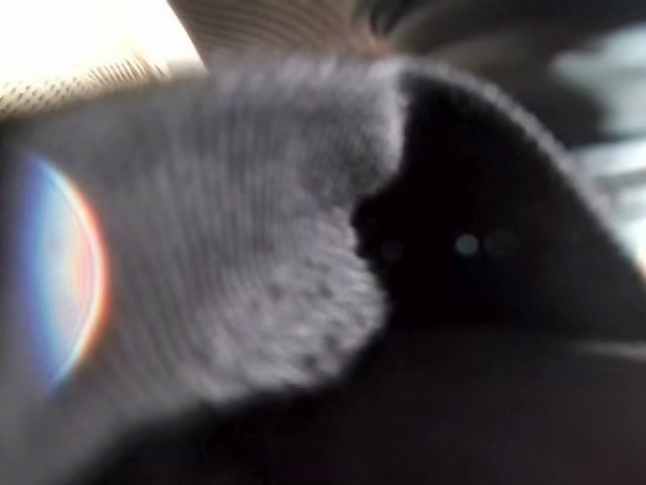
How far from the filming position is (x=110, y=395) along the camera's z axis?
0.214ft

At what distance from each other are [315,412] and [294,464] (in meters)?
0.010

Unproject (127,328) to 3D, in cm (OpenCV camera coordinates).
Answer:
(-4.4, 1.5, 6.9)

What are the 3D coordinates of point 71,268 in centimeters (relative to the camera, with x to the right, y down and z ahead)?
(-5.6, 0.2, 6.9)

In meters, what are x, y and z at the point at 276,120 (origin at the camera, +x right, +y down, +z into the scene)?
(-0.013, -0.033, 0.074)

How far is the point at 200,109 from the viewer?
0.235 ft

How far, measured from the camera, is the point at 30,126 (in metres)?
0.079

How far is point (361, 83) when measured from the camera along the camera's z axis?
0.075m

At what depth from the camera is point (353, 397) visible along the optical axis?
0.071m

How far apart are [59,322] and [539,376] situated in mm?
105

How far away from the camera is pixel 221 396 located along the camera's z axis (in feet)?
0.229

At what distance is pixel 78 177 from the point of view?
0.072 m

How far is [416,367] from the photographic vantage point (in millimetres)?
75

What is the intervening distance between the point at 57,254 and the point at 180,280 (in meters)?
0.026

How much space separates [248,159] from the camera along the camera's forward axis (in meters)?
0.074

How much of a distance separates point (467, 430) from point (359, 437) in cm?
2.2

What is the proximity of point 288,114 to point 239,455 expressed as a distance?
74 millimetres

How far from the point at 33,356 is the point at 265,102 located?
74mm
